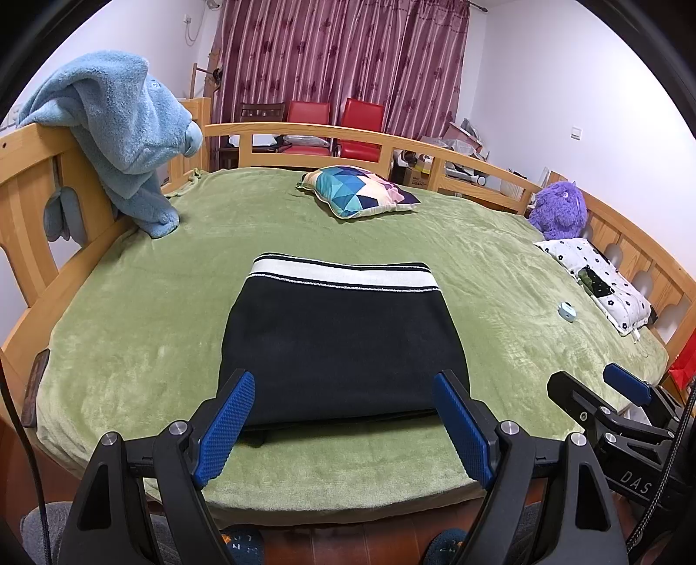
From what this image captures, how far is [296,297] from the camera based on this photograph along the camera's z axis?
1.265 feet

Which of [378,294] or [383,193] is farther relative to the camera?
[383,193]

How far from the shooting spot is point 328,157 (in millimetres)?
1092

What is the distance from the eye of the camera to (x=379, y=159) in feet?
3.65

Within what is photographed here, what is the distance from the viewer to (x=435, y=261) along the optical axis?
0.67m

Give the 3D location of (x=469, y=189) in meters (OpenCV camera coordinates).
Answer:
(0.678, -0.611, 1.246)

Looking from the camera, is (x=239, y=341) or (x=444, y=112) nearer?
(x=239, y=341)

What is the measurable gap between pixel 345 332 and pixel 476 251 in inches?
25.02

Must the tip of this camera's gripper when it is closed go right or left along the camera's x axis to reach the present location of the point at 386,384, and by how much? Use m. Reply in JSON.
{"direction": "right", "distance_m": 0.051}

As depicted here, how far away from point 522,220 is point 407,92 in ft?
5.46

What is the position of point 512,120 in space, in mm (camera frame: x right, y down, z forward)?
(1397, -1515, 1504)

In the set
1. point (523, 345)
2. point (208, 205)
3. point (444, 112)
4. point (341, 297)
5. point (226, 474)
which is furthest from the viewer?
point (444, 112)

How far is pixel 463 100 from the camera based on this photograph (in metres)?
1.94

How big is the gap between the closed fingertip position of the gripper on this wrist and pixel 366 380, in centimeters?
18.6

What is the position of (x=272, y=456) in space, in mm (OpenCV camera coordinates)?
(-78, 169, 252)

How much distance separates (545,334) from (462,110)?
2.64 meters

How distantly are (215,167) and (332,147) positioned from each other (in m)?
0.92

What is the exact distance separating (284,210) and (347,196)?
197 mm

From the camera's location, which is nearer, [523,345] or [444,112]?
[523,345]

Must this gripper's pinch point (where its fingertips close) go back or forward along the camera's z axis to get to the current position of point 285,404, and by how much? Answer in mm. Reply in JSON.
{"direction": "forward", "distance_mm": 131}

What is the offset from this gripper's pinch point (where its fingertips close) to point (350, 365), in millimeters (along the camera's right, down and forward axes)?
(8, 41, 190)

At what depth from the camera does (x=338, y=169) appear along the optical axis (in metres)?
0.88

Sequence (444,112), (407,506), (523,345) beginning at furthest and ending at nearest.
(444,112)
(523,345)
(407,506)

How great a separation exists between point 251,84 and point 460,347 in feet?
8.44

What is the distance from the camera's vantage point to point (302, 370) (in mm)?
303

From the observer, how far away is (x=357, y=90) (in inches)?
72.07

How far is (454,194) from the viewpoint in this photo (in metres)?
1.27
